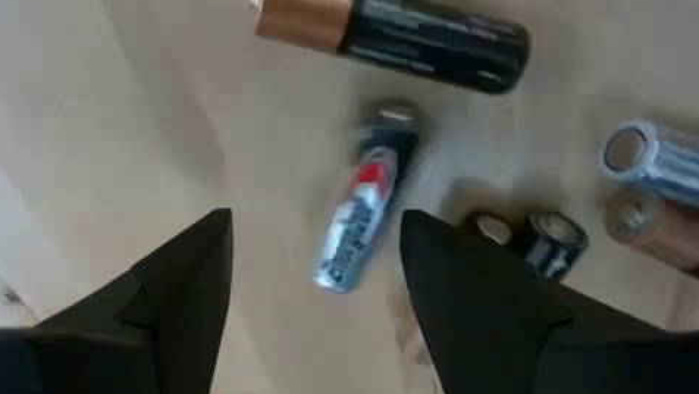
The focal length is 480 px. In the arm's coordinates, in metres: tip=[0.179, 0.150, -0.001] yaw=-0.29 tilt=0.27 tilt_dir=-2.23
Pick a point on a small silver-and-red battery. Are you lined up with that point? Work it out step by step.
Small silver-and-red battery: pixel (364, 219)
Going straight down, the gripper lands at: (325, 215)
Error right in the picture ≈ 0.008 m
Error up in the picture ≈ 0.004 m
Picture right, in the arm's axes = (cos(yaw), sin(yaw)) = (cos(-0.29), sin(-0.29)) = (0.958, -0.286)
Picture up, in the arm's axes = (-sin(yaw), cos(yaw)) = (0.286, 0.958)
Move = error right · picture right + error up · picture up = 0.008 · (0.958, -0.286) + 0.004 · (0.286, 0.958) = (0.009, 0.002) m
New position = tip + move = (0.179, 0.150) + (0.009, 0.002) = (0.188, 0.152) m
Length of the move = √(0.009² + 0.002²) = 0.009 m
Lined up (within 0.02 m)? 0.009 < 0.02, so yes
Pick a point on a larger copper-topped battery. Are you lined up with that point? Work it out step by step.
Larger copper-topped battery: pixel (392, 27)
Going straight down, the gripper lands at: (325, 215)
Error right in the picture ≈ 0.009 m
Error up in the picture ≈ 0.049 m
Picture right, in the arm's axes = (cos(yaw), sin(yaw)) = (cos(-0.29), sin(-0.29)) = (0.958, -0.286)
Picture up, in the arm's axes = (-sin(yaw), cos(yaw)) = (0.286, 0.958)
Move = error right · picture right + error up · picture up = 0.009 · (0.958, -0.286) + 0.049 · (0.286, 0.958) = (0.023, 0.044) m
New position = tip + move = (0.179, 0.150) + (0.023, 0.044) = (0.202, 0.194) m
Length of the move = √(0.023² + 0.044²) = 0.050 m
Lined up (within 0.02 m)? 0.050 ≥ 0.02, so no
